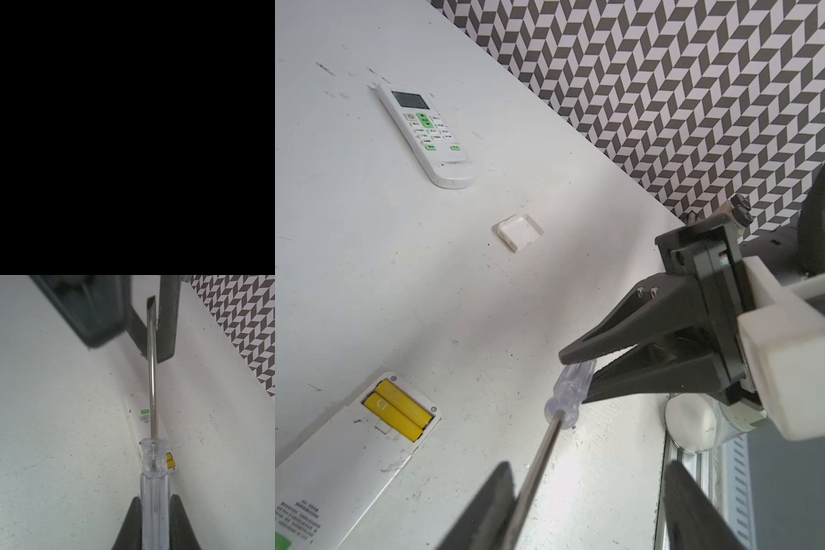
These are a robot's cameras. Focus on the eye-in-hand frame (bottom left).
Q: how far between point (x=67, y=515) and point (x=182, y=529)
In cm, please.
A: 16.7 centimetres.
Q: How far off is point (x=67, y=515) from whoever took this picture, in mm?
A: 178 millimetres.
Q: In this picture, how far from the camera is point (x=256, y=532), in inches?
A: 9.1 inches.
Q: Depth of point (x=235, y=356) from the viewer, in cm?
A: 51.0 centimetres.
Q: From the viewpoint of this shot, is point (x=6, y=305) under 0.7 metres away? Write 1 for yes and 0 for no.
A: 1
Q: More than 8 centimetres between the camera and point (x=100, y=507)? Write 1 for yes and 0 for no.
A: 1
